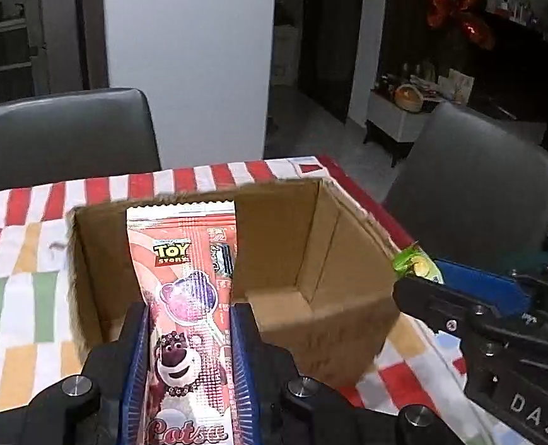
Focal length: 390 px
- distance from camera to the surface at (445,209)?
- 0.81 m
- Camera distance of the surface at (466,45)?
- 2.29 m
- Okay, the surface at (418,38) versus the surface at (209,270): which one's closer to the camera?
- the surface at (209,270)
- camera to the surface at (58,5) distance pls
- 1.08 m
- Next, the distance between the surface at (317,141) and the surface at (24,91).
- 2.41 m
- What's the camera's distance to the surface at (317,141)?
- 2.62 m
